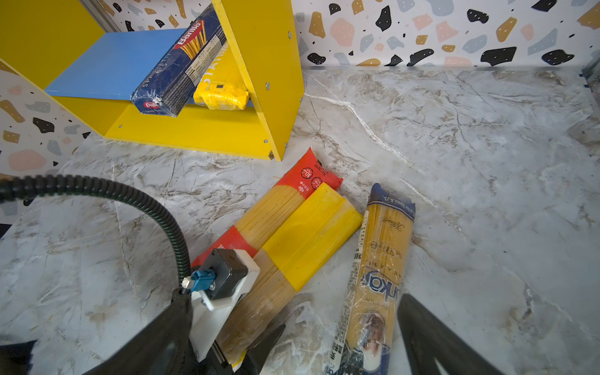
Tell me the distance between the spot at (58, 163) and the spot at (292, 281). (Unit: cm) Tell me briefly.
Straight line: 75.0 centimeters.

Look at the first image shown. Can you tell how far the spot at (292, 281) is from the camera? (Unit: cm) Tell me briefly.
It's about 28.6 centimeters away.

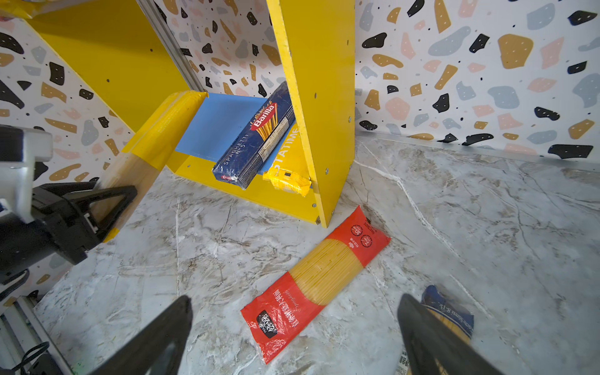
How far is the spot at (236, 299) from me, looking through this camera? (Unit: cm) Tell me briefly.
Close to 40.8 centimeters.

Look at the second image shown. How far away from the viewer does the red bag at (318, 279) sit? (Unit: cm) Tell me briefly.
Around 36.8 centimeters.

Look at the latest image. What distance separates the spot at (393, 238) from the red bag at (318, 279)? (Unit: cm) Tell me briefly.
Close to 16.6 centimeters.

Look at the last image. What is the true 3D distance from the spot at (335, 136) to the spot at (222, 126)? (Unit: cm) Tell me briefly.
I'd say 27.8 centimeters.

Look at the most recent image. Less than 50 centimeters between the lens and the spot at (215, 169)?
yes

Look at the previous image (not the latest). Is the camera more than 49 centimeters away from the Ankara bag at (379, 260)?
no

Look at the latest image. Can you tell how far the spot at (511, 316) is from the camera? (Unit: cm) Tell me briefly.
Depth: 30.7 centimeters.

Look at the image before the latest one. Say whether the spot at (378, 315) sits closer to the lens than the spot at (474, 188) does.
yes

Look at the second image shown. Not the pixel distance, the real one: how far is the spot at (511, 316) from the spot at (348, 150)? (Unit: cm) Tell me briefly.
It comes to 35.7 centimeters.

